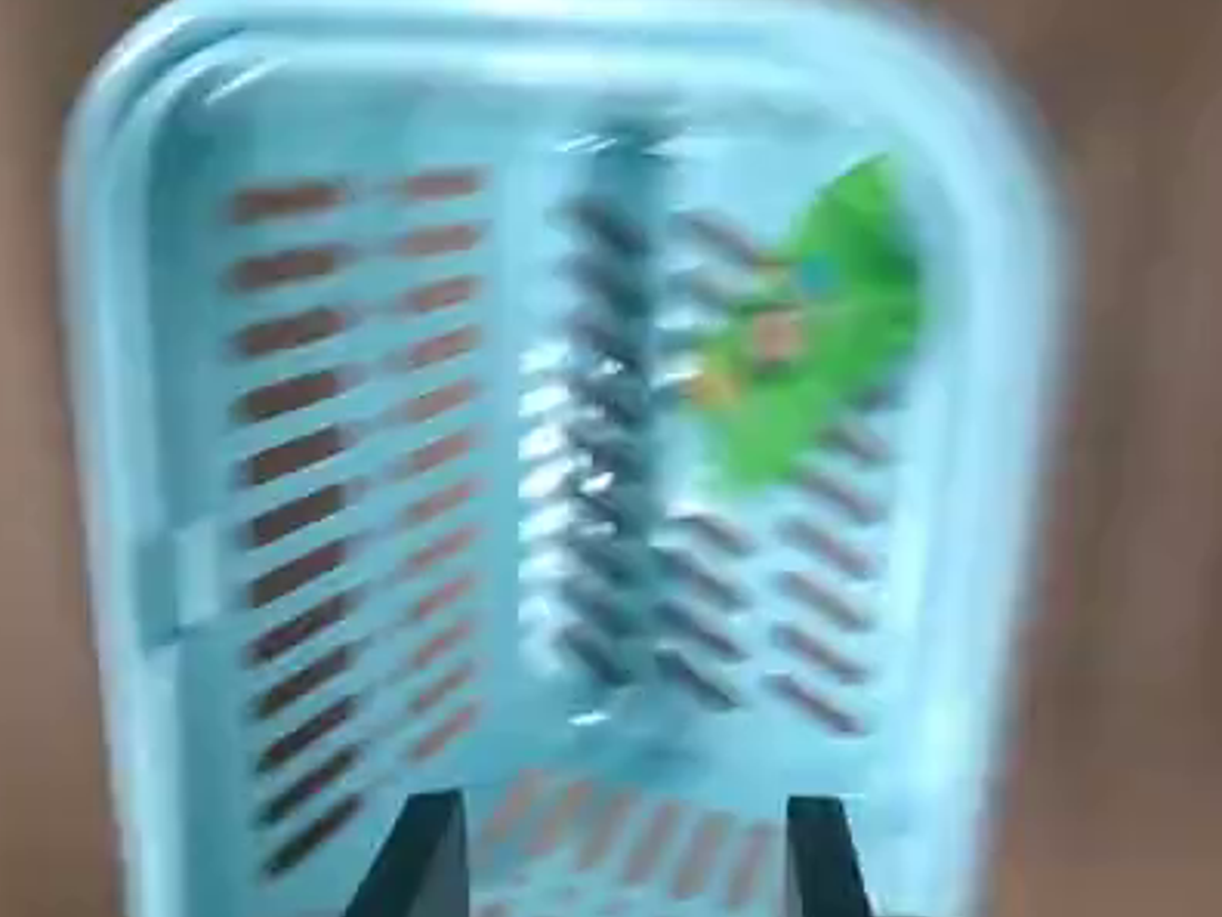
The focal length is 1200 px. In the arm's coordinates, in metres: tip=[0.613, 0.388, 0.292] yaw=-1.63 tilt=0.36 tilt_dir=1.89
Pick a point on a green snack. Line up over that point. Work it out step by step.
Green snack: pixel (825, 328)
Spot straight below the gripper: (944, 396)
Error right in the image ~ -0.035 m
Error up in the image ~ 0.027 m
Image right, in the arm's axes = (cos(yaw), sin(yaw)) = (cos(-1.63), sin(-1.63)) = (-0.059, -0.998)
Image up, in the arm's axes = (-sin(yaw), cos(yaw)) = (0.998, -0.059)
Move = error right * image right + error up * image up = -0.035 * (-0.059, -0.998) + 0.027 * (0.998, -0.059) = (0.029, 0.033) m
New position = tip + move = (0.613, 0.388) + (0.029, 0.033) = (0.642, 0.421) m
Distance to move = sqrt(0.029**2 + 0.033**2) = 0.044 m
Lined up to begin with (within 0.02 m)? 0.044 >= 0.02, so no
